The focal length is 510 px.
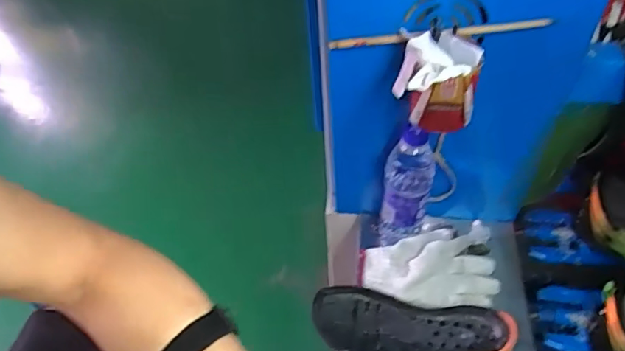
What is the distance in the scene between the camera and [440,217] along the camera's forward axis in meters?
0.79

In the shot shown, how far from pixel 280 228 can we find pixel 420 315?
205.9 centimetres

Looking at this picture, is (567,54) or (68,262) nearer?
(68,262)

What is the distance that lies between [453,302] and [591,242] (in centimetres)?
26.9

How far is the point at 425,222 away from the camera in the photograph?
0.77 meters

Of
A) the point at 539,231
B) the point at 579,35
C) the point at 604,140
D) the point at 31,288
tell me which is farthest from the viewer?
the point at 539,231

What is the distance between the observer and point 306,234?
8.795 ft

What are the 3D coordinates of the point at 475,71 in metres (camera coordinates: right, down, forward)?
(0.162, -0.103, 0.511)

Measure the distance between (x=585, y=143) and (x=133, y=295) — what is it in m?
0.63

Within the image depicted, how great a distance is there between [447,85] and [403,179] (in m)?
0.20

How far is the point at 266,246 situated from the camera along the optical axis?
2.73 m

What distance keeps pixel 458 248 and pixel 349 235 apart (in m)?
0.19

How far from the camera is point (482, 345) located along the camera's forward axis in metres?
0.65

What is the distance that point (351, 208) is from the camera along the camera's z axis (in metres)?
0.82

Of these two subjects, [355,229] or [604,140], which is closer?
[604,140]

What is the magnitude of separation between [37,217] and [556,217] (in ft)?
2.45

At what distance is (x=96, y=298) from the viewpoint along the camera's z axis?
14.52 inches

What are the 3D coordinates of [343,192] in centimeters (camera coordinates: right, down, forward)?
(4.8, 2.6, 81.3)

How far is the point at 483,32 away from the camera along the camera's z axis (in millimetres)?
542

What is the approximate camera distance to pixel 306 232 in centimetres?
268.6

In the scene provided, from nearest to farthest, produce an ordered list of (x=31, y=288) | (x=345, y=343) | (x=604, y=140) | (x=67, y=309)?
(x=31, y=288), (x=67, y=309), (x=345, y=343), (x=604, y=140)

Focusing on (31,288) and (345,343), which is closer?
(31,288)

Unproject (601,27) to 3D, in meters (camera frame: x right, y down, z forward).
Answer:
(0.318, -0.163, 0.565)
